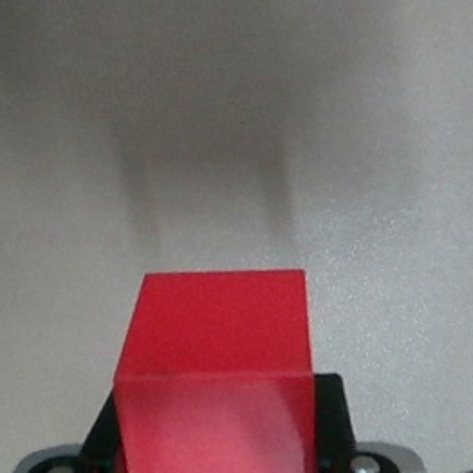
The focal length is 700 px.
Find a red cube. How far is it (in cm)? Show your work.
Location: (212, 378)
Edge pixels: (116, 399), (313, 393)
Apparent span = sqrt((313 - 116)^2 + (399 - 393)^2) = 197 px
Actual span ≈ 3.6 cm
Depth = focal length * actual span / apparent span = 700 * 3.6 / 197 = 12.8 cm
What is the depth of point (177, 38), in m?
0.214
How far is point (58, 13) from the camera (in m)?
0.213
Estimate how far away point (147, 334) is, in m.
0.138
